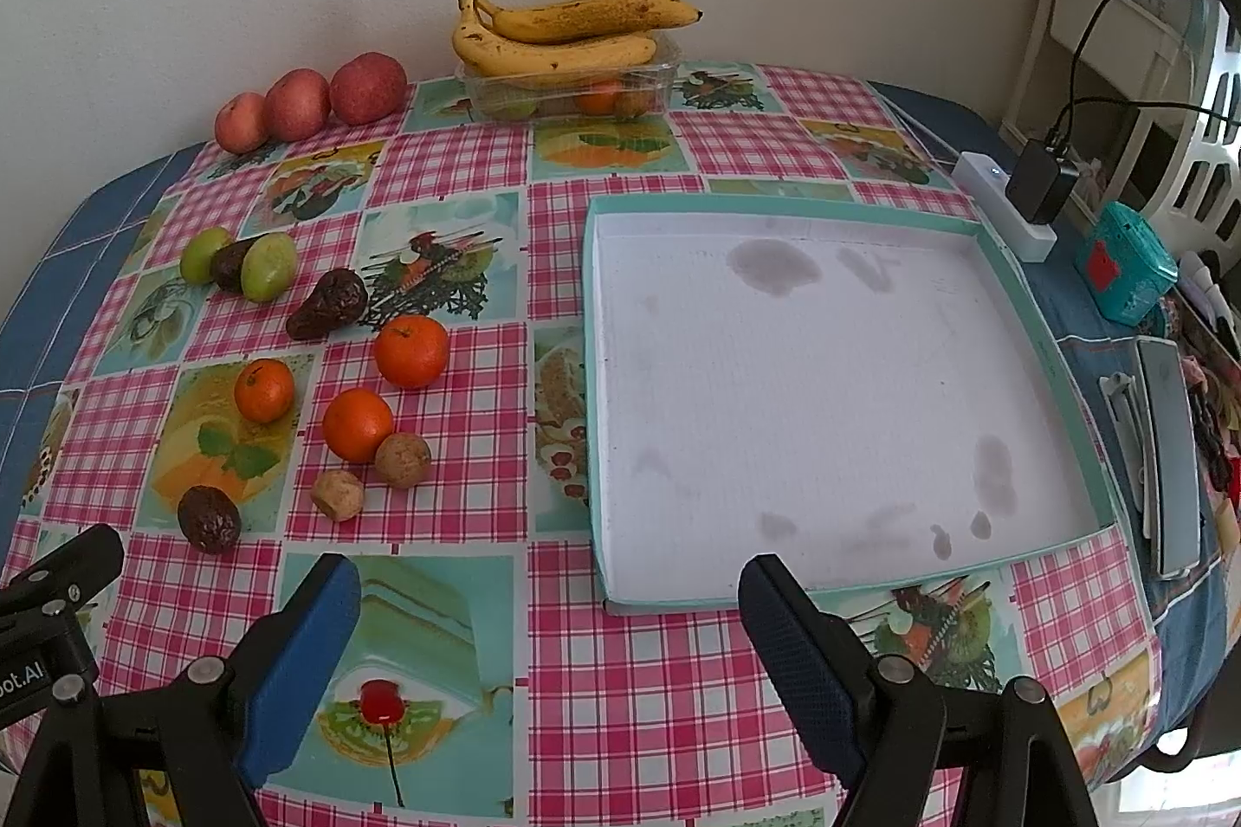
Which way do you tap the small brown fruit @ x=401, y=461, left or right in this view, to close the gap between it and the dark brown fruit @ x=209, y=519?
Left

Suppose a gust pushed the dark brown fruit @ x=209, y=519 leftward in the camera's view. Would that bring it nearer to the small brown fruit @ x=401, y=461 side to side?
No

